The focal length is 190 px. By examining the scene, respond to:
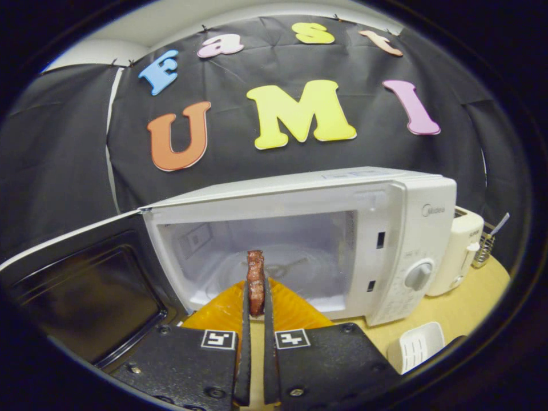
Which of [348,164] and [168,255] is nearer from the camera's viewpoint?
[168,255]

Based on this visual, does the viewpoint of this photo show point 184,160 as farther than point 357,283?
Yes

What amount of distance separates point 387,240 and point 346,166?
17.80 inches

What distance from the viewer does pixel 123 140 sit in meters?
0.568

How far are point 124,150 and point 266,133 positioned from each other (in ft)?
2.080

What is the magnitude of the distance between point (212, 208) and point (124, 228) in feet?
0.428

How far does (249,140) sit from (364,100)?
1.555 ft

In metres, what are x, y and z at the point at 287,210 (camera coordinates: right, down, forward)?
(0.014, 0.006, 0.186)

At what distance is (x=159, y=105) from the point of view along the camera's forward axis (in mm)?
558

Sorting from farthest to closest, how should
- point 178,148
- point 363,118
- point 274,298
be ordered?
1. point 178,148
2. point 363,118
3. point 274,298

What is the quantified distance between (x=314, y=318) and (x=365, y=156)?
23.88 inches

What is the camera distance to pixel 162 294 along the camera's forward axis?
0.217 metres

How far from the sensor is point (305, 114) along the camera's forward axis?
0.566 meters

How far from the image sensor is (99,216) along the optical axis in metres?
0.489

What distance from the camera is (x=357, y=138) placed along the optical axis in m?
0.545

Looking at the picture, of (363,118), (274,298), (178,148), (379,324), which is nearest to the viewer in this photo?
(274,298)

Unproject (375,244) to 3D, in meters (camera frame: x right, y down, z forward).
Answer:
(0.118, 0.049, 0.184)

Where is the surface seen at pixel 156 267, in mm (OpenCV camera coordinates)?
(-174, 107, 220)

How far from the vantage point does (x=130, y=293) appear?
0.165m

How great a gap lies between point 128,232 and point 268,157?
516mm

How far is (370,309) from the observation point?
0.673ft

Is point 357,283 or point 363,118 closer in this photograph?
point 357,283

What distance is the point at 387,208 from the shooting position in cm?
16.6
